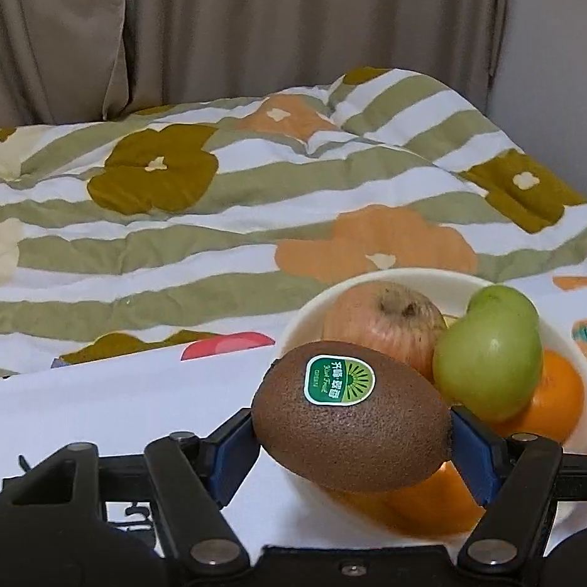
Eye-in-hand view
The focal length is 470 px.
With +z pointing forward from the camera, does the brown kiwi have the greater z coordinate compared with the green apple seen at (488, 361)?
no
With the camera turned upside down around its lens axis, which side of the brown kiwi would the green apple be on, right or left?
left
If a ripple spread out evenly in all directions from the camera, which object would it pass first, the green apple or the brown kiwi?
the brown kiwi
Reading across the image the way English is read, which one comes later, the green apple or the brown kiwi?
the green apple
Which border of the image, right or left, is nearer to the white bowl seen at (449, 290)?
right
